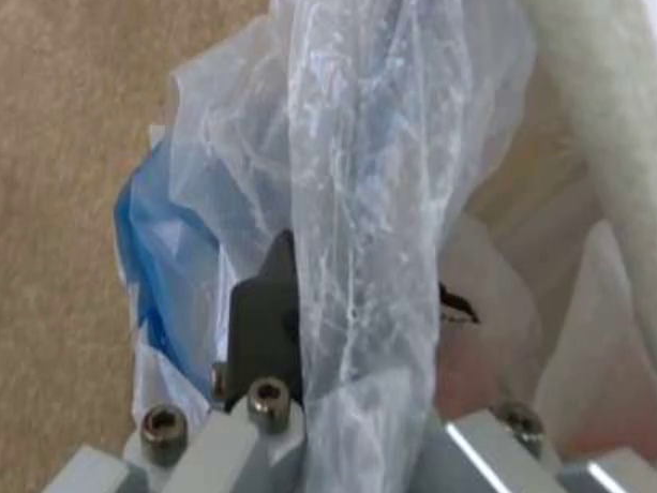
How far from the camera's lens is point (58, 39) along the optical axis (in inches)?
18.65

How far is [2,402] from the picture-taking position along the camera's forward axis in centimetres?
35.8

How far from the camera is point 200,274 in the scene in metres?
0.144

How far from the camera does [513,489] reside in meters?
0.079

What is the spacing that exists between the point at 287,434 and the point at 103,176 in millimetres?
410

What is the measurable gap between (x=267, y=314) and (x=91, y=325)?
0.344 m

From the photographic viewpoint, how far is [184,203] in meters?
0.143

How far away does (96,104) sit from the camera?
1.532ft

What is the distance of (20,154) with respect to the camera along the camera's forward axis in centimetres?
42.4

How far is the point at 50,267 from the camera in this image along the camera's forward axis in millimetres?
403

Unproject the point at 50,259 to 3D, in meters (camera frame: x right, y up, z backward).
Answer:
(-0.229, -0.008, -0.405)

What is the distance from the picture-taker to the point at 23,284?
1.282 ft

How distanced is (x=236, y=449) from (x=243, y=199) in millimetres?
68

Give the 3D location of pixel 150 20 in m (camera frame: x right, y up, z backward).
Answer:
(-0.180, 0.172, -0.515)

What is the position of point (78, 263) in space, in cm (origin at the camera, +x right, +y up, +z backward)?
(-20.9, -1.0, -41.3)
